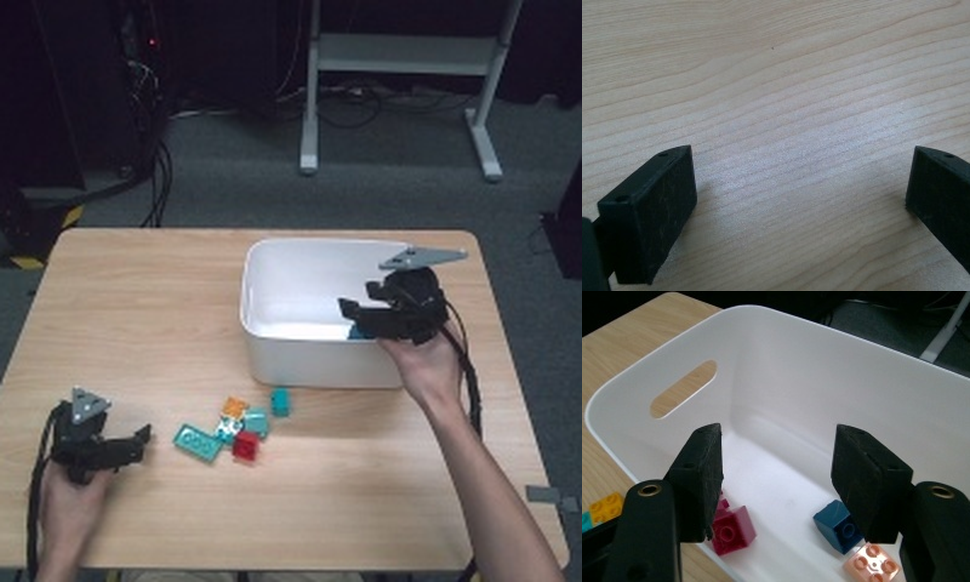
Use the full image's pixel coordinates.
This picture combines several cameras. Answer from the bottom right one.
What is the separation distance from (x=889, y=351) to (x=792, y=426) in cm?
14.8

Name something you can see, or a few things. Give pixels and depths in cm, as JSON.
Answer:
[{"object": "dark red brick", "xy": [731, 529], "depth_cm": 23.3}, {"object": "white tub", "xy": [791, 370], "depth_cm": 27.0}]

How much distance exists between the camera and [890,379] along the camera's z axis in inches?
8.39

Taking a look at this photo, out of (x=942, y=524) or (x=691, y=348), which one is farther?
(x=691, y=348)

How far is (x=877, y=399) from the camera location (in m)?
0.231

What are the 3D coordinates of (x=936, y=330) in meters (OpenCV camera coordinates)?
(0.919, -0.610, 1.576)

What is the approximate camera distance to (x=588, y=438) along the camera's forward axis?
33.7 centimetres

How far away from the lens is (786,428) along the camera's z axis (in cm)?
32.9

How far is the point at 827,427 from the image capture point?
29.2 centimetres

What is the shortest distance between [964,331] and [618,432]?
1.906 m

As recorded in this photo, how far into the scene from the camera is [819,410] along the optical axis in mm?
283

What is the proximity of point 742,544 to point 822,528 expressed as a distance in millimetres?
75

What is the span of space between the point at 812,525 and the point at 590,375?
1.386 ft

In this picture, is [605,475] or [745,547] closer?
[745,547]

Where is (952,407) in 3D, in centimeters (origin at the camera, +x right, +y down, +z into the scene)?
(12.5, -2.0, 19.6)

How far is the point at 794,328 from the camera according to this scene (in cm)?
23.4

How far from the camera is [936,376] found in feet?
0.625
